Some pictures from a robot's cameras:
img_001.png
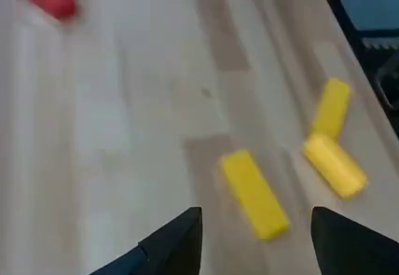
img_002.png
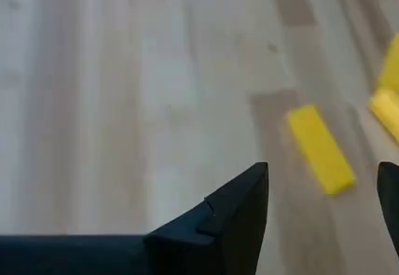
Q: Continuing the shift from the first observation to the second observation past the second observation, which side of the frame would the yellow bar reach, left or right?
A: Right
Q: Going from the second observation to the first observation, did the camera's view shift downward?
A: No
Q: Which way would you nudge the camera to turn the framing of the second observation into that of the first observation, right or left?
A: Right
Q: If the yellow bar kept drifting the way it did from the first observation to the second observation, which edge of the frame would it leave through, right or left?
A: Right
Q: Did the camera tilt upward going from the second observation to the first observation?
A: Yes
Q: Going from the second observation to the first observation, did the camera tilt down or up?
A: Up
